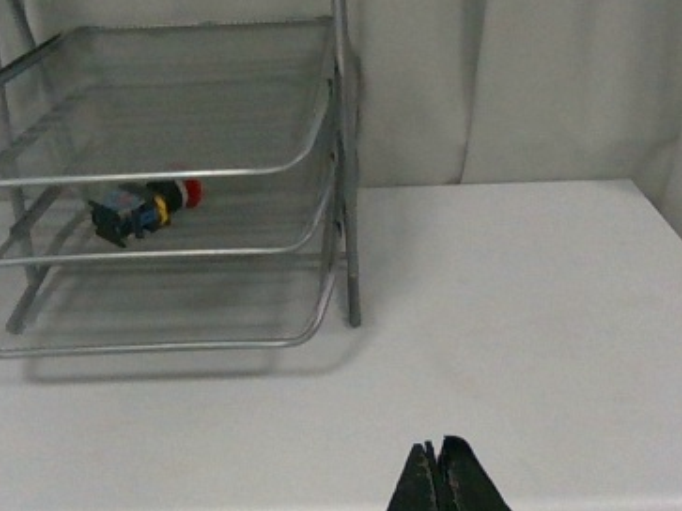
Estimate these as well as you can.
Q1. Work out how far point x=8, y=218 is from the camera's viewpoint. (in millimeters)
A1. Relative to the camera, point x=8, y=218 sits at a depth of 592 mm.

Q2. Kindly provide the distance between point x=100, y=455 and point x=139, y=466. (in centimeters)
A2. The actual distance between point x=100, y=455 and point x=139, y=466 is close to 3.0 cm.

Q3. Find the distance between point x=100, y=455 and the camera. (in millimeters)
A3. The z-distance from the camera to point x=100, y=455 is 475 mm.

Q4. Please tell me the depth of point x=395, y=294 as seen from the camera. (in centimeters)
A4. Point x=395, y=294 appears at a camera distance of 62.6 cm.

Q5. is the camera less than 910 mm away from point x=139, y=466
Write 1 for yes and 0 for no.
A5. 1

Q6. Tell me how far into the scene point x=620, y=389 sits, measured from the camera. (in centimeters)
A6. The depth of point x=620, y=389 is 51.1 cm.

